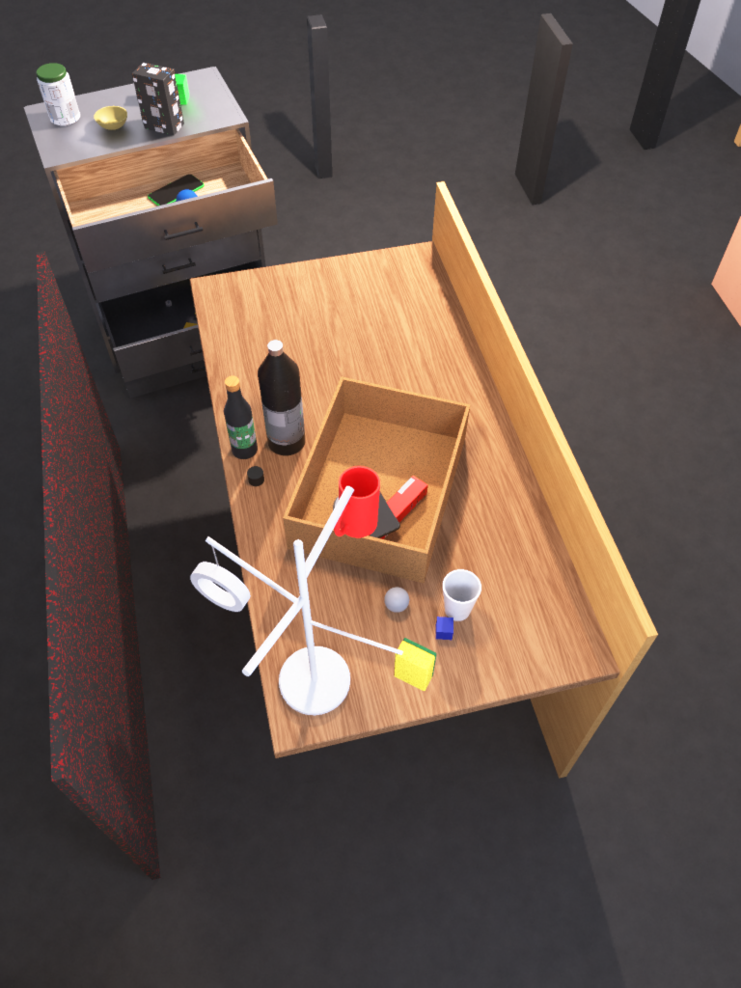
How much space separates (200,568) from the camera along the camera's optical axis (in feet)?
4.752

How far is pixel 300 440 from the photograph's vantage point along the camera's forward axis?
6.386ft

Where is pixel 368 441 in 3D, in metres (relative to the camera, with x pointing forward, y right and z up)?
(1.985, -0.006, 0.122)

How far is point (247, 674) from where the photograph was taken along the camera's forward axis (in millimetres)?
1248

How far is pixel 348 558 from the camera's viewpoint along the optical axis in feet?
5.838

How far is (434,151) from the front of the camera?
3753 millimetres

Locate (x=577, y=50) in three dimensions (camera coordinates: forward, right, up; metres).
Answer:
(4.244, 1.027, 2.201)

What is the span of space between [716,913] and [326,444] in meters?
1.439

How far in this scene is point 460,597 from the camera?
1.748m

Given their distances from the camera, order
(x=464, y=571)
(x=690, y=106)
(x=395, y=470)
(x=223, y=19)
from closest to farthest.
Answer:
(x=464, y=571), (x=395, y=470), (x=690, y=106), (x=223, y=19)

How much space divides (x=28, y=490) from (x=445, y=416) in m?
1.478

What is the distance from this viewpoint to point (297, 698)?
5.308 feet

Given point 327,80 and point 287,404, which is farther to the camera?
point 327,80

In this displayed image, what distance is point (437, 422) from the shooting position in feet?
6.447

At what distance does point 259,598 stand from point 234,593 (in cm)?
32.3

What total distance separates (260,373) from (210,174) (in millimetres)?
1098

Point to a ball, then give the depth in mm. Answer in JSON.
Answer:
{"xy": [397, 599], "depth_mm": 1700}

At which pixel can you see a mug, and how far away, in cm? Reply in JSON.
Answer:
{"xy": [359, 508], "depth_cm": 139.0}

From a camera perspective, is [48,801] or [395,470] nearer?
[395,470]
